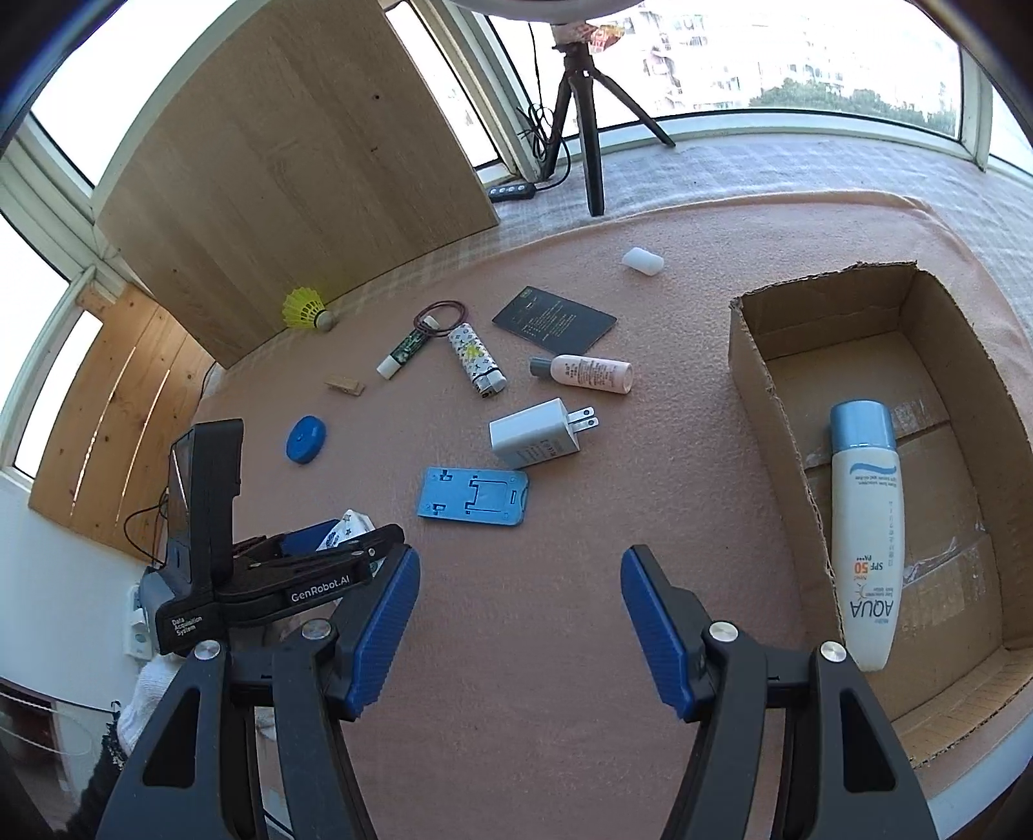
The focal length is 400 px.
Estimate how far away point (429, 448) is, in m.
0.302
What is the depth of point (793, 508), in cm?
16.0
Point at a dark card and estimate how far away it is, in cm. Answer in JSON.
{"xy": [561, 325], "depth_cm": 30.2}
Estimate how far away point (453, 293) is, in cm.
37.5
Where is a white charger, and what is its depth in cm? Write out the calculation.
Position in the image: (540, 433)
Edges: (493, 449), (594, 415)
Span in pixels = sqrt((594 - 493)^2 + (449 - 415)^2) = 107 px
Physical span ≈ 6.4 cm
Distance = focal length * physical span / span in pixels = 400 * 6.4 / 107 = 23.9 cm
